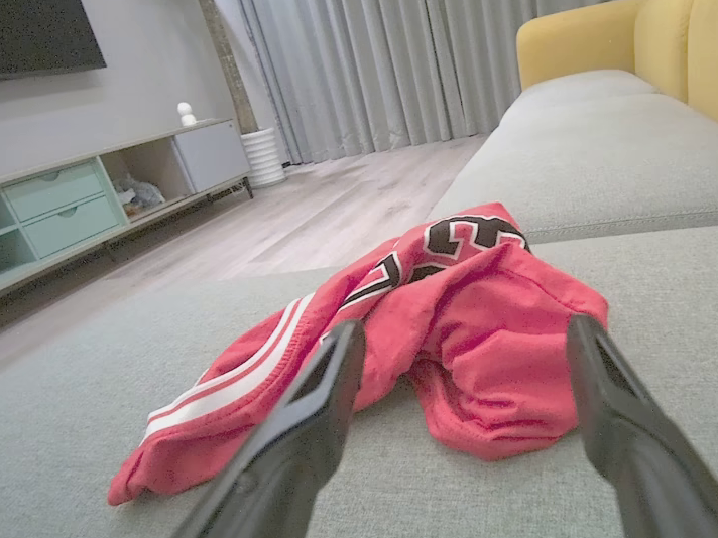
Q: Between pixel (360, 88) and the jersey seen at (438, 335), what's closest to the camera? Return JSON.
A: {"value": "jersey seen at (438, 335)"}
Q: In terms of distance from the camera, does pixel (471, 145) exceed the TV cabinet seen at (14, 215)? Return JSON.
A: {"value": true}
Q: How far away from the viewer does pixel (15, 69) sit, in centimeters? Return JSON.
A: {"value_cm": 241.3}
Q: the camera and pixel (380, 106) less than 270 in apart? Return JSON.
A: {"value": true}
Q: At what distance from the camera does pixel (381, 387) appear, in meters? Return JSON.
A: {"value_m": 0.269}
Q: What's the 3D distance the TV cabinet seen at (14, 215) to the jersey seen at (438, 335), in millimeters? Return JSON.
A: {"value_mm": 2289}
